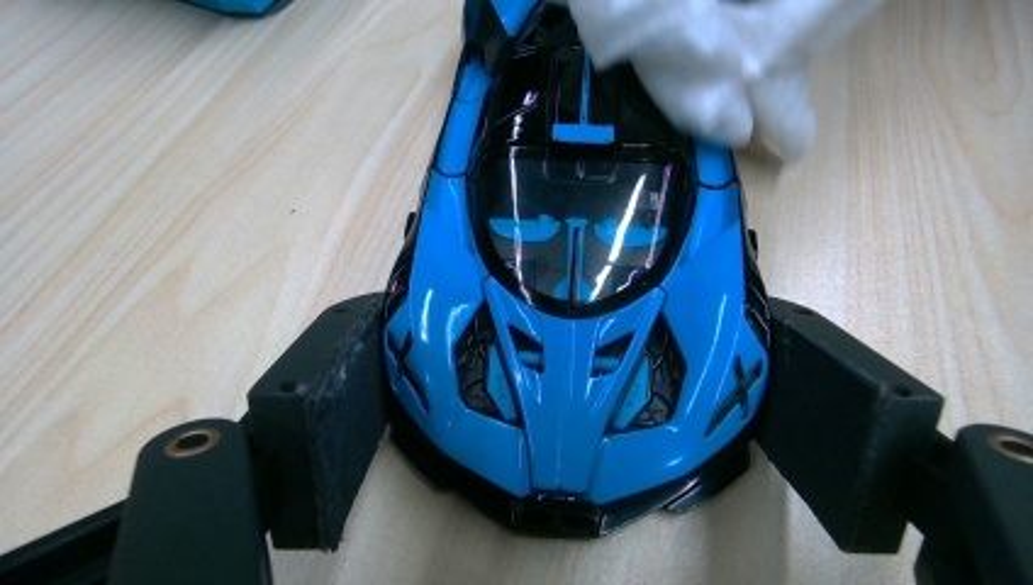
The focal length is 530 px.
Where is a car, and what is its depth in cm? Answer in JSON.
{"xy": [578, 337], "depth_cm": 7.9}
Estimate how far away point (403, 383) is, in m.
0.08
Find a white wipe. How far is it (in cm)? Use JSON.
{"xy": [719, 54], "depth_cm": 9.7}
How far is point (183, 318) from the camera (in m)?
0.12
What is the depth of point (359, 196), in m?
0.14
